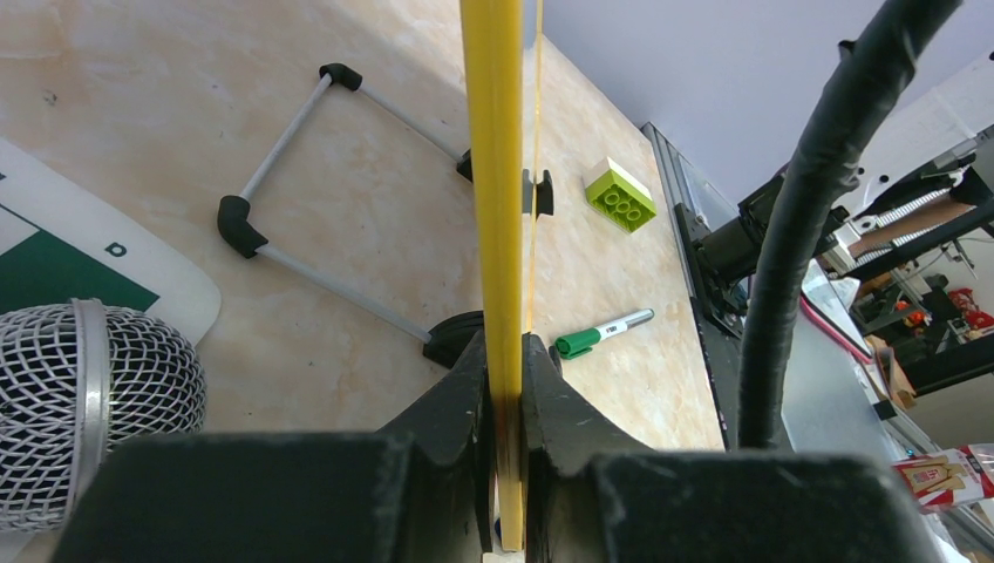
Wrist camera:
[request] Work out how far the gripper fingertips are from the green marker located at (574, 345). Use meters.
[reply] 0.164 m
